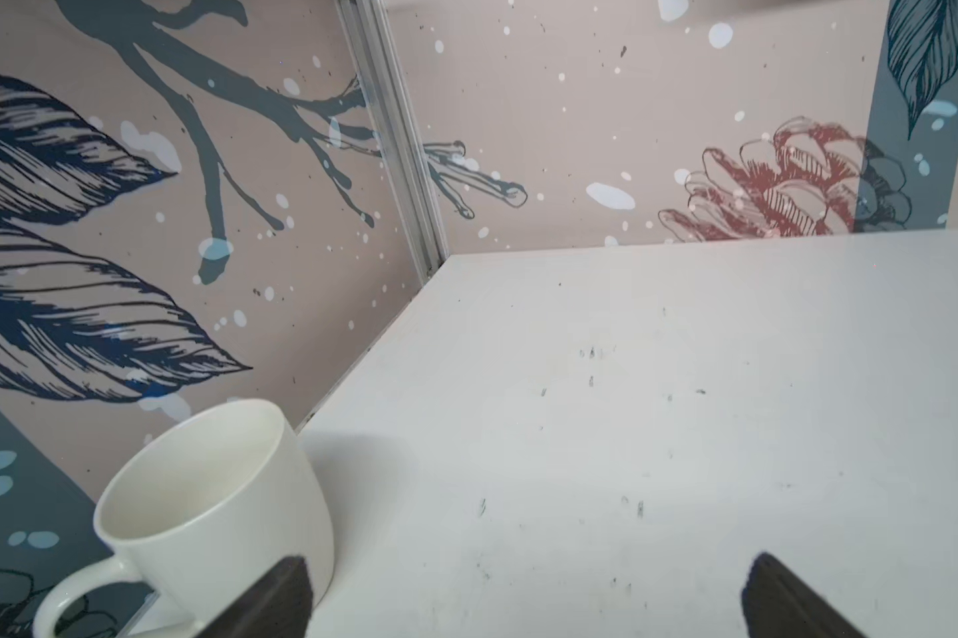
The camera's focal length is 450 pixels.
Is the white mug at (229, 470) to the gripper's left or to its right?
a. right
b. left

b

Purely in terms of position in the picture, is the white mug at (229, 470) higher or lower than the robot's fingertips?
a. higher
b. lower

a

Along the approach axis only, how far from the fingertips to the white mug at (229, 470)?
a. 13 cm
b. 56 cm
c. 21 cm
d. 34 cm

a

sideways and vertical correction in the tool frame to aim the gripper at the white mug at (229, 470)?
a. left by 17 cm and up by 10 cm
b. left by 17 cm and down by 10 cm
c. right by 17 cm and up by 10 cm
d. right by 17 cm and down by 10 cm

b

